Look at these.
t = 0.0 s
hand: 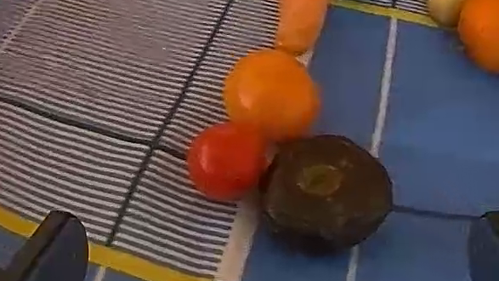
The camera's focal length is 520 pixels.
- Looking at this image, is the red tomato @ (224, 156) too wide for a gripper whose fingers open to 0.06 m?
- no
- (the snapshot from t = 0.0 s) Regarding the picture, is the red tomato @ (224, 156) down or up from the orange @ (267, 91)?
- down
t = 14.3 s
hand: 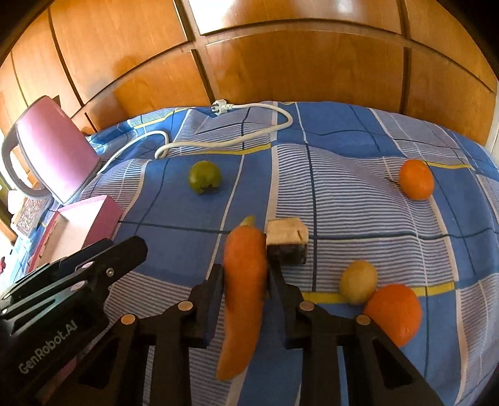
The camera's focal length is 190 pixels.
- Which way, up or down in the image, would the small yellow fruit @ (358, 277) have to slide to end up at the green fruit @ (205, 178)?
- up
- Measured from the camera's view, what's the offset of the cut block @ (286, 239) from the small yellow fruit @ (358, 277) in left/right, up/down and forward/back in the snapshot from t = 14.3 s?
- 0.042 m to the left / 0.023 m up / 0.017 m forward
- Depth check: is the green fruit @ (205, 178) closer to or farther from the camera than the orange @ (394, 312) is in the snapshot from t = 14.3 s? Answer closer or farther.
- farther
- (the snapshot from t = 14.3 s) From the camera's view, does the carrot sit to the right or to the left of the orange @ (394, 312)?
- left
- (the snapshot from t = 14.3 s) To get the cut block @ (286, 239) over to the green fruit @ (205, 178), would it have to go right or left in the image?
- left
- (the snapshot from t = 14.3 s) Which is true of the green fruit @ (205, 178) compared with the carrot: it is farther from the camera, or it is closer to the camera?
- farther
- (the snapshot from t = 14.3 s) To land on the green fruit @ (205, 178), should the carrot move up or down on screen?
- up
